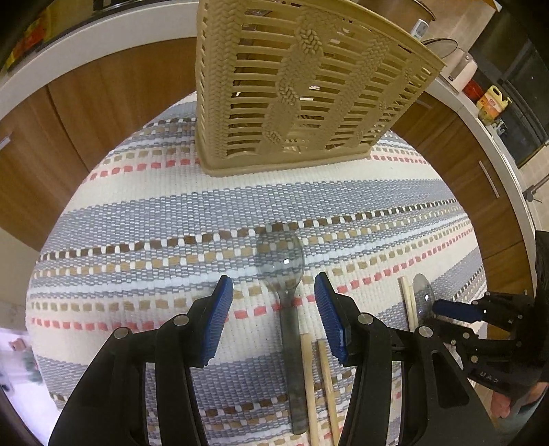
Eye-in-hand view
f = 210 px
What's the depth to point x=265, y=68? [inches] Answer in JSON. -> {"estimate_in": 3.4}
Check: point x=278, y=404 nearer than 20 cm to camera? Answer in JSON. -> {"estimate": true}
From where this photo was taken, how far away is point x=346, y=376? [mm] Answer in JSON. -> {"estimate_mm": 127}
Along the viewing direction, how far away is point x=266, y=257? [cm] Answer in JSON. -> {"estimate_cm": 14.9}
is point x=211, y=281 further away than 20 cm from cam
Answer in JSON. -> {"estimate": false}
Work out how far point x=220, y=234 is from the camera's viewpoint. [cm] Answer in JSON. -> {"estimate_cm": 14.8}
